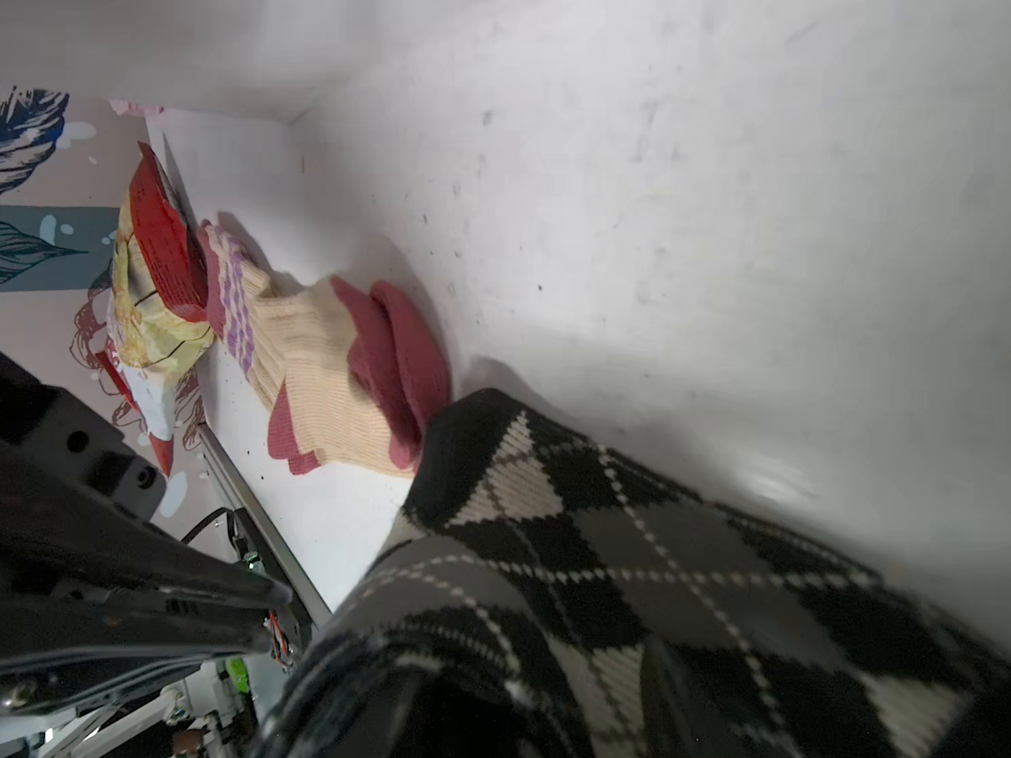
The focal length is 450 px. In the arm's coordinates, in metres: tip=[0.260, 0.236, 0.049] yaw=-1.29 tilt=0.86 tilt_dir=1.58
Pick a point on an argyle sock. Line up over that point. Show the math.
Argyle sock: pixel (665, 561)
Spot straight below the gripper: (637, 579)
Error right in the picture ≈ 0.014 m
Error up in the picture ≈ 0.018 m
Picture right, in the arm's axes = (cos(yaw), sin(yaw)) = (cos(-1.29), sin(-1.29)) = (0.277, -0.961)
Picture up, in the arm's axes = (-sin(yaw), cos(yaw)) = (0.961, 0.277)
Move = error right * picture right + error up * picture up = 0.014 * (0.277, -0.961) + 0.018 * (0.961, 0.277) = (0.021, -0.008) m
Target = tip + move = (0.260, 0.236) + (0.021, -0.008) = (0.281, 0.228) m
Distance to move = sqrt(0.021^2 + (-0.008)^2) = 0.022 m
Already lined up (within 0.02 m)? 0.022 >= 0.02, so no
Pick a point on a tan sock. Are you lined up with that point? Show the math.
Tan sock: pixel (320, 365)
Spot straight below the gripper: (637, 579)
Error right in the picture ≈ -0.172 m
Error up in the picture ≈ 0.030 m
Picture right, in the arm's axes = (cos(yaw), sin(yaw)) = (cos(-1.29), sin(-1.29)) = (0.277, -0.961)
Picture up, in the arm's axes = (-sin(yaw), cos(yaw)) = (0.961, 0.277)
Move = error right * picture right + error up * picture up = -0.172 * (0.277, -0.961) + 0.030 * (0.961, 0.277) = (-0.019, 0.174) m
Target = tip + move = (0.260, 0.236) + (-0.019, 0.174) = (0.241, 0.410) m
Distance to move = sqrt((-0.019)^2 + 0.174^2) = 0.175 m
Lined up (within 0.02 m)? 0.175 >= 0.02, so no
